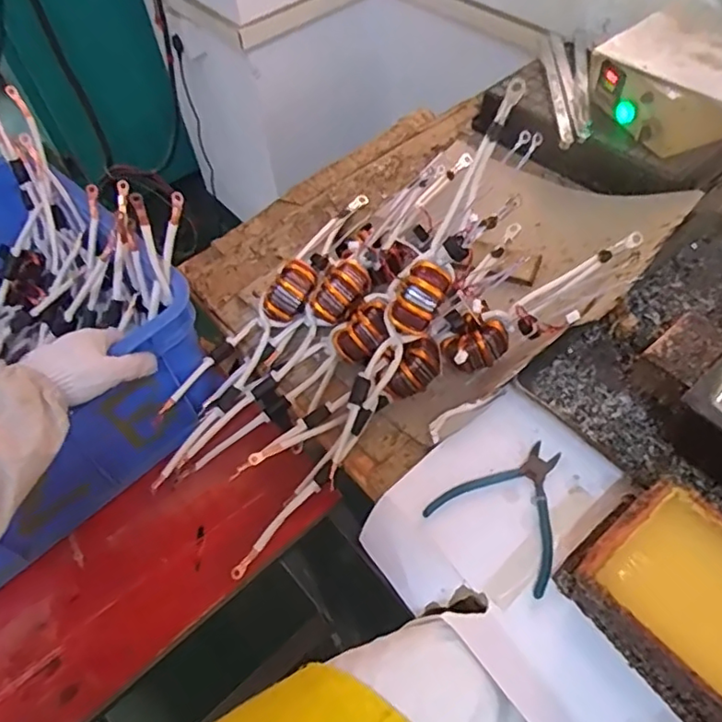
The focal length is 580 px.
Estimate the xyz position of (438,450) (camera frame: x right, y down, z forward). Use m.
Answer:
(0.081, 0.094, 0.609)

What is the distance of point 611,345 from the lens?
2.232ft

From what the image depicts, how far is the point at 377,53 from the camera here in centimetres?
135.2

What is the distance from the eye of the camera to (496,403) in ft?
2.060

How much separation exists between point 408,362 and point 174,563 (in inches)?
13.31

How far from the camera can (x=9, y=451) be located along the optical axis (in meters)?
0.442

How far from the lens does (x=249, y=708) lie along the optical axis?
476 millimetres

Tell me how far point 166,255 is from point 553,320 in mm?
429

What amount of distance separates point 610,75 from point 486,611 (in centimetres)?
74.6

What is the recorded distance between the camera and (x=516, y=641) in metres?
0.498

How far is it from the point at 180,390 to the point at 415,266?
295 mm

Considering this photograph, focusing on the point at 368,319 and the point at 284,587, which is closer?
the point at 368,319

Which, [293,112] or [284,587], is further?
[293,112]

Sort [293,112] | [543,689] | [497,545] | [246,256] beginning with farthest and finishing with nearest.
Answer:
[293,112] → [246,256] → [497,545] → [543,689]

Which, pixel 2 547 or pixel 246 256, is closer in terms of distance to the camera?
pixel 2 547

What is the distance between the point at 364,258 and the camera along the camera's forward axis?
0.733 m

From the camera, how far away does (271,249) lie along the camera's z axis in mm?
848

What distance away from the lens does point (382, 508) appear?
0.589 m

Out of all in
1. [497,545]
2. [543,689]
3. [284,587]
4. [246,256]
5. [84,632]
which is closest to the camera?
[543,689]

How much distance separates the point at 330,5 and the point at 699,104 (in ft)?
2.740

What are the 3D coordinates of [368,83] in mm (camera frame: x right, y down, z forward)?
(19, -666, 1401)

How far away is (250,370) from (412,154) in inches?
18.76

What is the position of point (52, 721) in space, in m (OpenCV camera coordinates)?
(-0.292, 0.341, 0.552)
